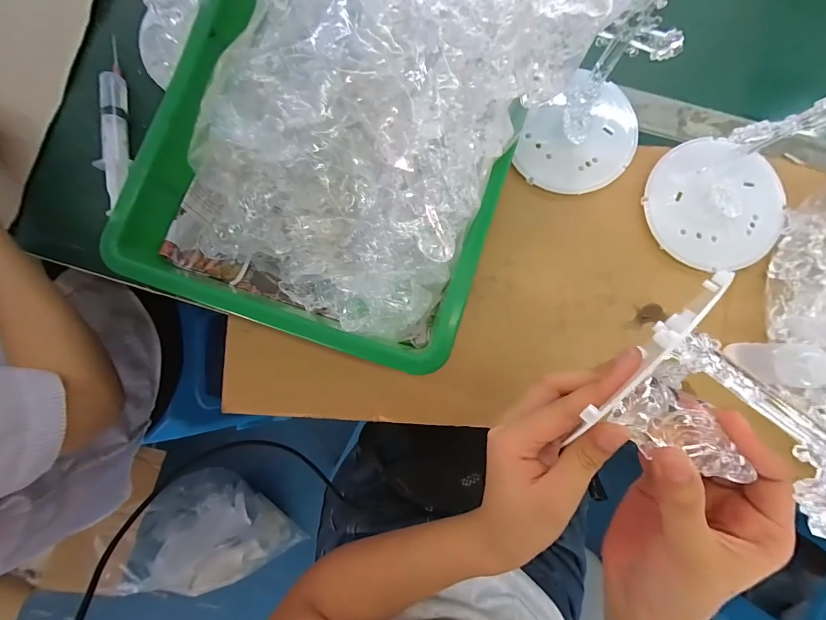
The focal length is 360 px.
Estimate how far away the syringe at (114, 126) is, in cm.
35.8
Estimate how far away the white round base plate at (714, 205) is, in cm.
34.0
